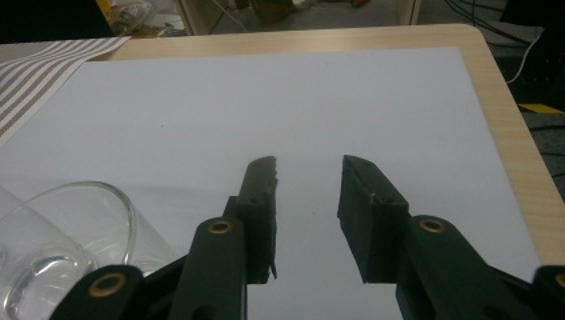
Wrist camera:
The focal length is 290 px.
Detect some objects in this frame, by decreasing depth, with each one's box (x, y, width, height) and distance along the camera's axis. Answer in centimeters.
1. striped cloth: [0, 37, 128, 110], 38.7 cm
2. white paper sheet: [0, 48, 538, 272], 26.8 cm
3. clear glass cup: [0, 181, 176, 139], 14.7 cm

